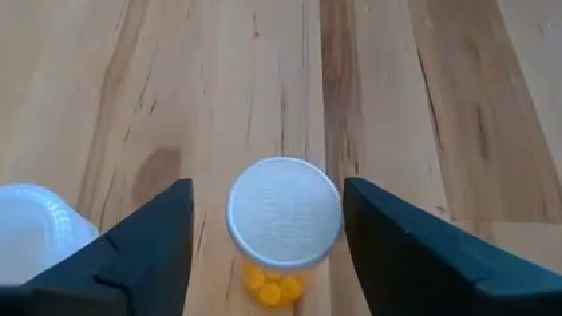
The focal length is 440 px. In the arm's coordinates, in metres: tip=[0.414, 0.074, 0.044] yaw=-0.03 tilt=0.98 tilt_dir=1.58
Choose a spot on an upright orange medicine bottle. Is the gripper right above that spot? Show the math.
Upright orange medicine bottle: pixel (283, 220)
Spot straight below the gripper: (277, 195)
Gap right in the image ≈ 0.000 m
Gap up in the image ≈ -0.012 m
Image right, in the arm's axes = (cos(yaw), sin(yaw)) = (cos(-0.03), sin(-0.03)) = (1.000, -0.030)
Image up, in the arm's axes = (-sin(yaw), cos(yaw)) = (0.030, 1.000)
Move = gap right × image right + gap up × image up = 0.000 × (1.000, -0.030) + (-0.012) × (0.030, 1.000) = (0.000, -0.012) m
New position = tip + move = (0.414, 0.074) + (0.000, -0.012) = (0.414, 0.062) m
Length of the move = √(0.000² + (-0.012)²) = 0.012 m
Lined up (within 0.02 m)? 0.012 < 0.02, so yes
